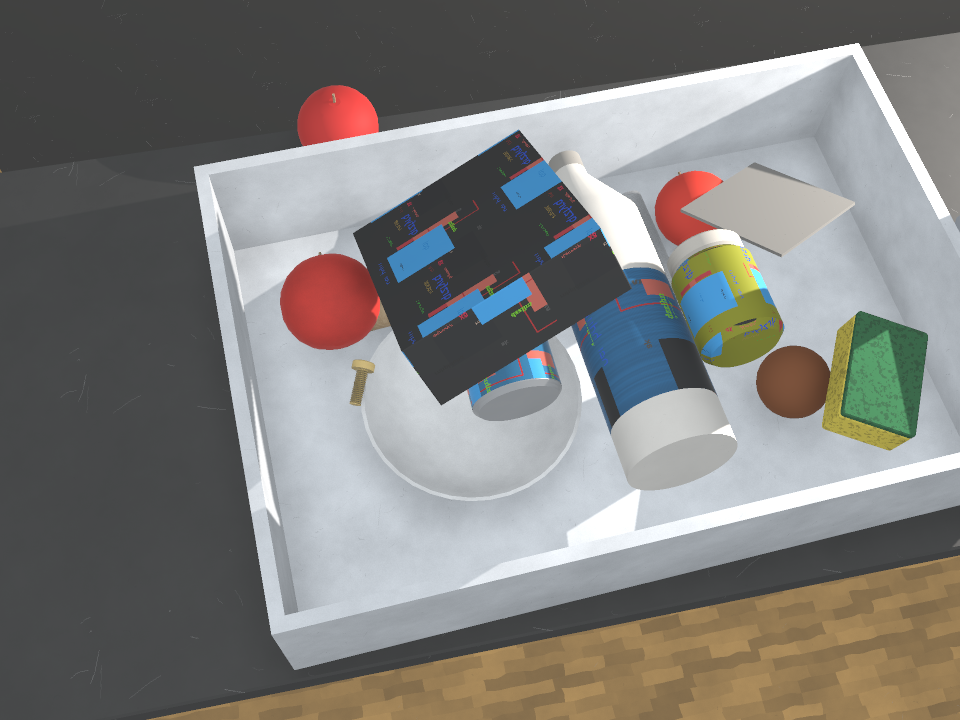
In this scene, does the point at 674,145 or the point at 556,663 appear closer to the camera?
the point at 674,145

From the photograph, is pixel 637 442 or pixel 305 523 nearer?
pixel 637 442

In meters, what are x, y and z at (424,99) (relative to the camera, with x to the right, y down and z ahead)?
(-0.078, -0.366, 1.537)

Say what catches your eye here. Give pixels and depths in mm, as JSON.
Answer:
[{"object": "bottle", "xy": [645, 354], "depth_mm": 833}, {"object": "jar", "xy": [724, 299], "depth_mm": 833}]

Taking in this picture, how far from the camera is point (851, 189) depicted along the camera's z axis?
103.6 cm

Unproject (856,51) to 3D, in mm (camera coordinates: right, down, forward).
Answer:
(339, -278, 984)

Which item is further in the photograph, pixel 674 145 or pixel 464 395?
pixel 674 145

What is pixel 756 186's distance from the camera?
96.6cm

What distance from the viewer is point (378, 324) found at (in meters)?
0.961

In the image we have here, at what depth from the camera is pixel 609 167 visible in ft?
3.430

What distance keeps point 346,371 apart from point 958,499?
0.524 meters

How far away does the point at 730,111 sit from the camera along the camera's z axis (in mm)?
1014

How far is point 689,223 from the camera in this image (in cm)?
97.1

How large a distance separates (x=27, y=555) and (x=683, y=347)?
1.803ft

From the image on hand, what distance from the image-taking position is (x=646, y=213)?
1.012m

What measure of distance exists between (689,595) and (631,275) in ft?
0.856

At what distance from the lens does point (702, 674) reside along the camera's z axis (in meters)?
1.533

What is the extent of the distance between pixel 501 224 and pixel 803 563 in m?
0.376
